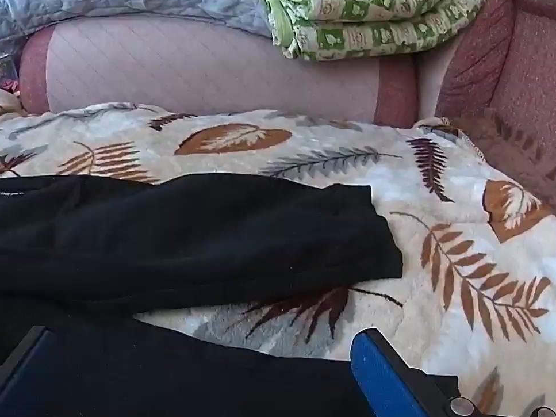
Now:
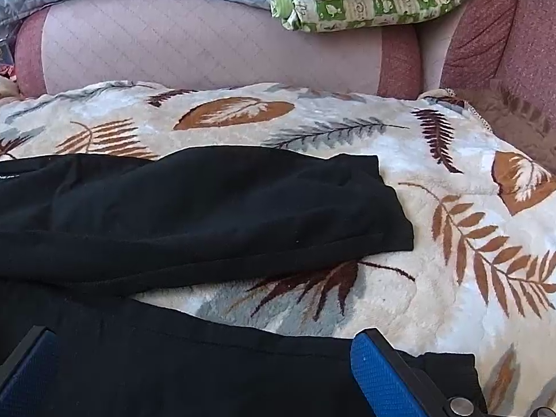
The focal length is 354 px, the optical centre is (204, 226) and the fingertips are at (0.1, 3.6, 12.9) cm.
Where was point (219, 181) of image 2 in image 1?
[218, 207]
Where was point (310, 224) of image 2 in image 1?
[305, 251]
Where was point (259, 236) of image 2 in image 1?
[255, 262]
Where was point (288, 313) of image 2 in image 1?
[281, 336]
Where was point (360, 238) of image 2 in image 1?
[352, 265]
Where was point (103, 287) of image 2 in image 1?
[106, 306]
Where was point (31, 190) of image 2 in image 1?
[36, 208]
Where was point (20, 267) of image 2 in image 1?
[26, 284]
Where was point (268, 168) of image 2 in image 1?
[266, 196]
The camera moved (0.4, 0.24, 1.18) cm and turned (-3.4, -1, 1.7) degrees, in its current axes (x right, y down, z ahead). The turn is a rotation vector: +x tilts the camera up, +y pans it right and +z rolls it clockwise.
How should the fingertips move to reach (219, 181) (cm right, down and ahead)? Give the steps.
In image 1: (218, 207)
Lens distortion: small
Corrected for the turn = (218, 207) rotated by (3.4, 1, -1.7) degrees = (223, 185)
Shift in x = 223 - 219 = 4 px, too small to triangulate
Depth: about 27.9 cm
Right of the camera = (x - centre x) * depth / focal length = (219 - 204) * 27.9 / 354 = 1.2 cm
Down from the camera = (y - centre y) * depth / focal length = (181 - 226) * 27.9 / 354 = -3.5 cm
Offset = (right, down, depth) - fingertips = (1.2, -3.5, 27.9) - (0.1, 3.6, 12.9) = (1.1, -7.1, 15.0) cm
Between the fingers? no
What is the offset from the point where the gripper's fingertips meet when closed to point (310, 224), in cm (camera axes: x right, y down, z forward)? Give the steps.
In image 1: (305, 251)
Lens distortion: small
Corrected for the turn = (305, 251) rotated by (3.4, 1, -1.7) degrees = (312, 227)
Shift in y = 227 - 224 = 3 px, too small to triangulate
Depth: about 21.7 cm
Right of the camera: about 6.7 cm
Down from the camera: about -0.1 cm
Offset = (right, down, depth) - fingertips = (6.7, -0.1, 21.7) - (0.1, 3.6, 12.9) = (6.6, -3.7, 8.8) cm
Between the fingers? no
